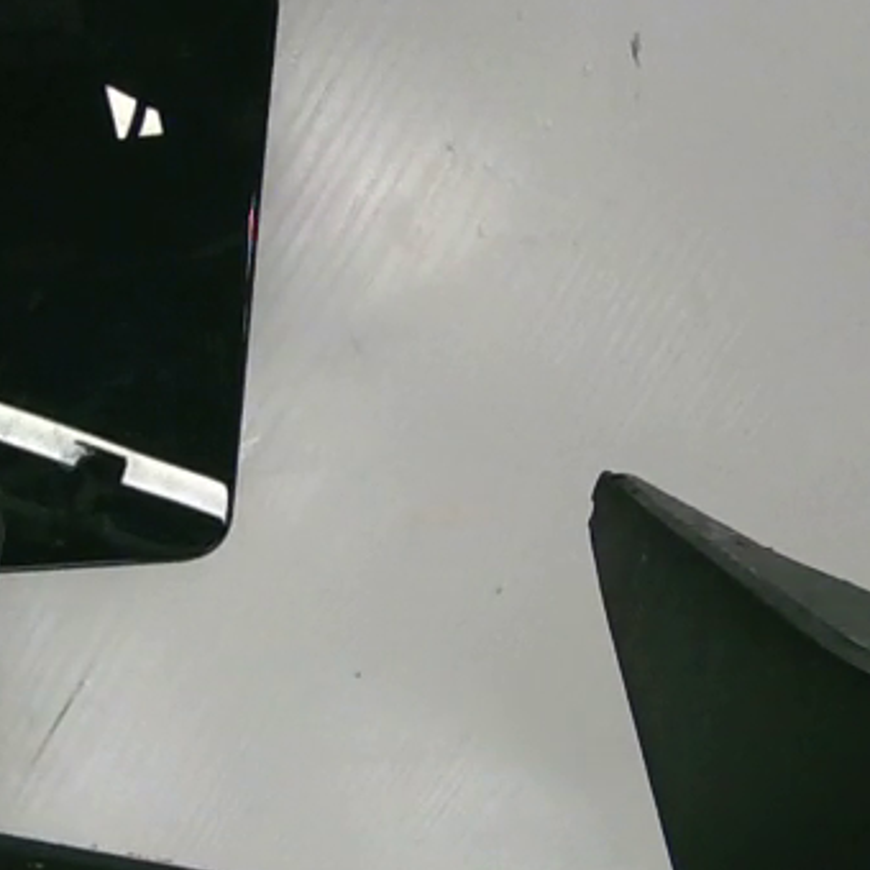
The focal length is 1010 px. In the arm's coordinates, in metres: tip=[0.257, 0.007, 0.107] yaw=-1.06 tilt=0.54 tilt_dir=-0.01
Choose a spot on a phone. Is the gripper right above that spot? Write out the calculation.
Phone: pixel (98, 55)
Where the gripper would land: (185, 300)
Error right in the image ≈ -0.014 m
Error up in the image ≈ 0.054 m
Image right, in the arm's axes = (cos(yaw), sin(yaw)) = (cos(-1.06), sin(-1.06)) = (0.489, -0.872)
Image up, in the arm's axes = (-sin(yaw), cos(yaw)) = (0.872, 0.489)
Move = error right × image right + error up × image up = -0.014 × (0.489, -0.872) + 0.054 × (0.872, 0.489) = (0.040, 0.039) m
Target = tip + move = (0.257, 0.007) + (0.040, 0.039) = (0.297, 0.046) m
Distance to move = √(0.040² + 0.039²) = 0.056 m
Lined up (within 0.02 m)? 0.056 ≥ 0.02, so no
